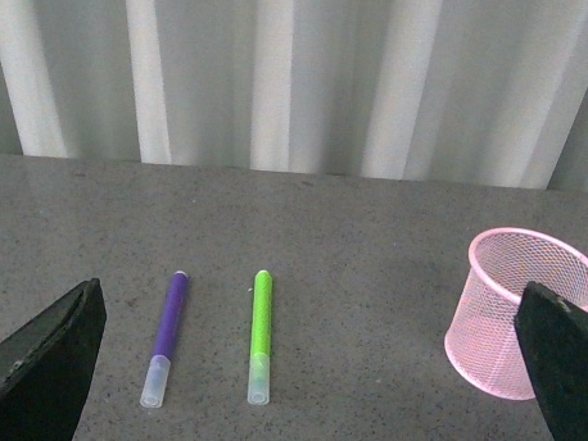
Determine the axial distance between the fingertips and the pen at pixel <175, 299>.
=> Close to 26.3 centimeters.
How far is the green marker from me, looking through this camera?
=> The depth is 42.2 centimeters.
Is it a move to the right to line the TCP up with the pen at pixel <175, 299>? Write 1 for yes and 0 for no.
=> 0
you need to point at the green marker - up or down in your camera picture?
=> Down, in the image.
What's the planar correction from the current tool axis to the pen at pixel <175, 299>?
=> You'd move 8.1 centimeters to the left and 23.2 centimeters down.
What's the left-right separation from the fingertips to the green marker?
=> It comes to 0.7 centimeters to the left.
